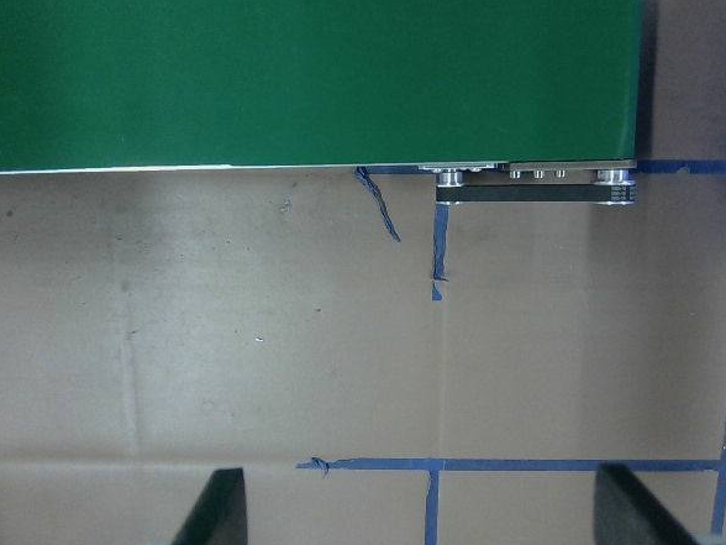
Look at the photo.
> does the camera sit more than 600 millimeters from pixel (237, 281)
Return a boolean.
False
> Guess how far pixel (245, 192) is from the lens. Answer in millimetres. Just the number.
434
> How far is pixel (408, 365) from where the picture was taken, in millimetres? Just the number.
455
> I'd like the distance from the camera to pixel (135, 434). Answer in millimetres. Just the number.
473
